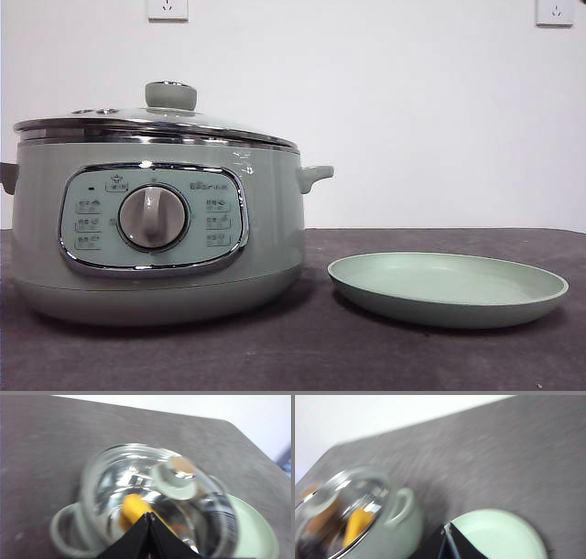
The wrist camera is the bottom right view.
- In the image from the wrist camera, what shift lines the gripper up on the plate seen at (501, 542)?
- 93 millimeters to the right / 152 millimeters down
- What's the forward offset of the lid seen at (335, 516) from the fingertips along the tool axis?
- 319 millimeters
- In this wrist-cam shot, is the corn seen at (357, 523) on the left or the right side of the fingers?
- left
